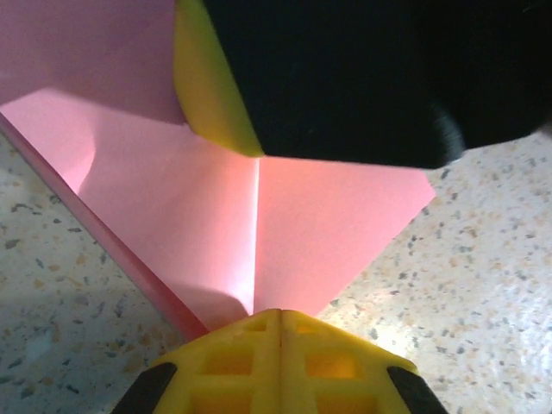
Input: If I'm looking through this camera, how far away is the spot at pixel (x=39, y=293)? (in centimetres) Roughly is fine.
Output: Around 8 cm.
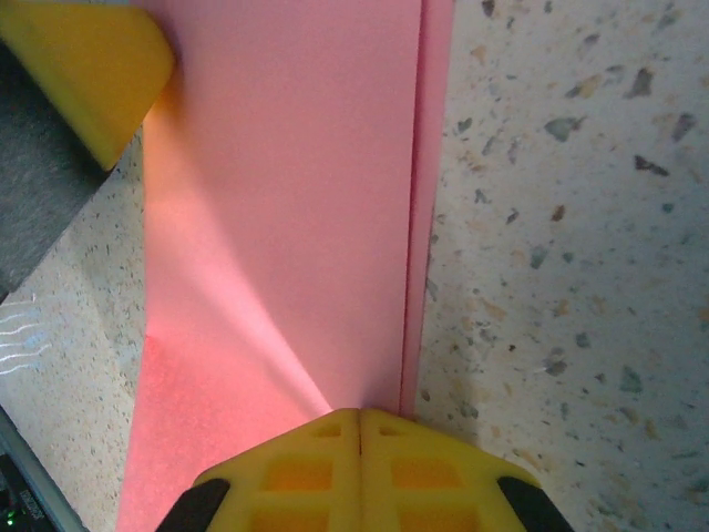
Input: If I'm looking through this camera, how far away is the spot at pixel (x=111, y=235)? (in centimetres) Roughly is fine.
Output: Around 17 cm.
